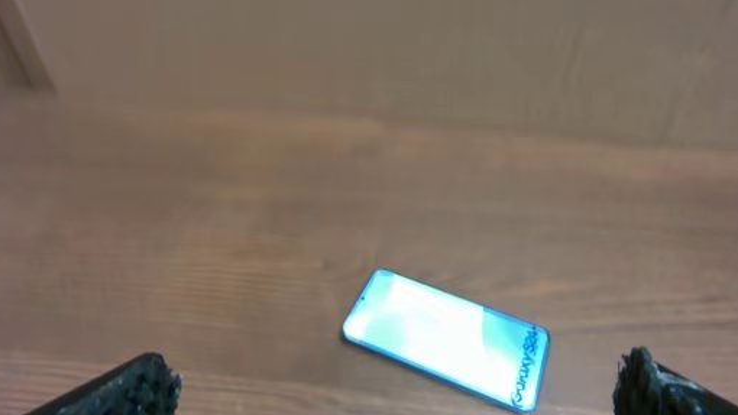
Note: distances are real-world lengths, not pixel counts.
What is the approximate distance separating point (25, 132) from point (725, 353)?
2.538 feet

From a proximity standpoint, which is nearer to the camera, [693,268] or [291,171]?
[693,268]

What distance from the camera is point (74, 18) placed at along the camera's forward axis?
0.600 meters

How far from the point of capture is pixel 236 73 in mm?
618

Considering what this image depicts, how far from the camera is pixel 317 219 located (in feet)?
1.585

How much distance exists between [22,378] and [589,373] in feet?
1.399

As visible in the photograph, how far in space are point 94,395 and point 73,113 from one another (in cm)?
66.1

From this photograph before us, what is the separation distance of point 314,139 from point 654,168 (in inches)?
16.43

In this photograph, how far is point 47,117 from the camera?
0.618 metres

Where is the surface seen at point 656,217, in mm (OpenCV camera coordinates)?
(311, 11, 486)

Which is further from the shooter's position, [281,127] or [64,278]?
[281,127]

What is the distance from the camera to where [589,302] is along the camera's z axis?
40.4 centimetres

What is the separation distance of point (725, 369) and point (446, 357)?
0.229m

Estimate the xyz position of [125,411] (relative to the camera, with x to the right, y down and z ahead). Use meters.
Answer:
(-0.042, 0.035, 0.083)

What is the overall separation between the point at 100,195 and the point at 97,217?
0.112 feet

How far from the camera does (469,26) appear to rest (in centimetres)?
53.7

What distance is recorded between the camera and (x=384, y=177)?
0.533 metres

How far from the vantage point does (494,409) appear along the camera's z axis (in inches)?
13.21

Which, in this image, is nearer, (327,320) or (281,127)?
(327,320)

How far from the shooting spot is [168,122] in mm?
613

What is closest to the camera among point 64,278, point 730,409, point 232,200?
point 730,409

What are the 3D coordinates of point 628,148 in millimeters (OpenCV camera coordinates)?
(334, -77, 582)

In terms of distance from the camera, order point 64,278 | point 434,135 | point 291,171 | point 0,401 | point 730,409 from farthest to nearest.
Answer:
point 434,135
point 291,171
point 64,278
point 0,401
point 730,409
